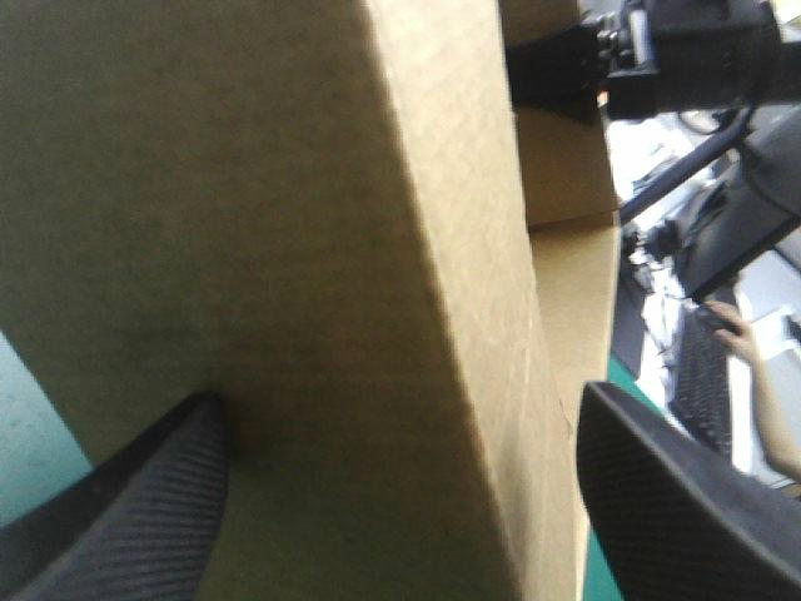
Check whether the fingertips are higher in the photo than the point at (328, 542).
yep
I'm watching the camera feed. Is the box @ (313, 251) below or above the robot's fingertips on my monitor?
above
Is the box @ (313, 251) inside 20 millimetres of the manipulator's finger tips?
nope
